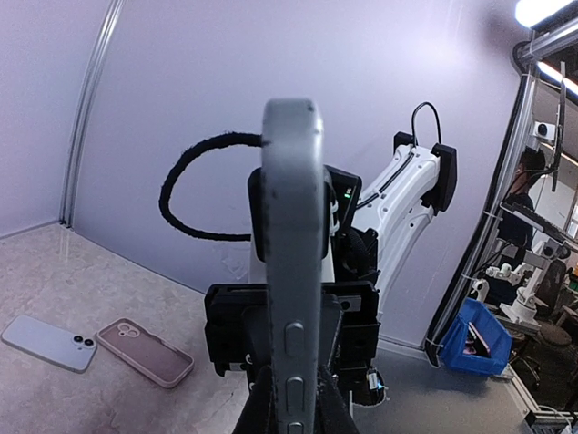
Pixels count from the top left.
Operator: I'd like to know the distance between pixel column 241, row 212 and the pink case at column 145, row 352.
Robot: 36.7 centimetres
Operator: distance from pixel column 415, row 378 to pixel column 122, row 144?
Robot: 85.6 centimetres
Operator: What's the camera depth reading for pixel column 415, row 378?
Robot: 55.8 centimetres
Operator: Distance of pixel column 241, row 212 from the lens?
Robot: 70.1 centimetres
Operator: I need to know if the pink case at column 145, row 352 is closer than 19 centimetres to the camera. Yes or no?
Robot: no
Operator: Pixel column 122, row 144 farther than pixel column 369, row 34 by?
Robot: 13.2 centimetres
Operator: How much distance lies between pixel column 336, row 249 and pixel column 88, row 187, point to point?
Robot: 76.5 centimetres
Operator: How far does the camera sit from pixel column 239, row 251?
Robot: 71.9 centimetres
